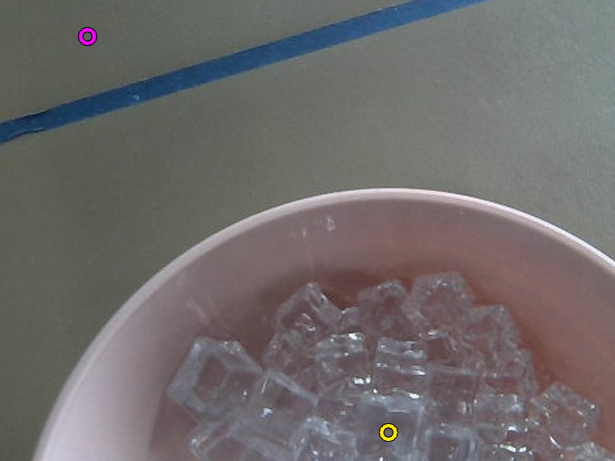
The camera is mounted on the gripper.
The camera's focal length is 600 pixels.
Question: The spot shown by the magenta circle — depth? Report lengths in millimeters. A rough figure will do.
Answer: 293

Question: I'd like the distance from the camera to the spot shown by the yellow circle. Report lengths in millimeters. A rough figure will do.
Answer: 210

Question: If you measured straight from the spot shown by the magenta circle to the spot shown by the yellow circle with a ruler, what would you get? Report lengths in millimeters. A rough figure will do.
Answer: 229

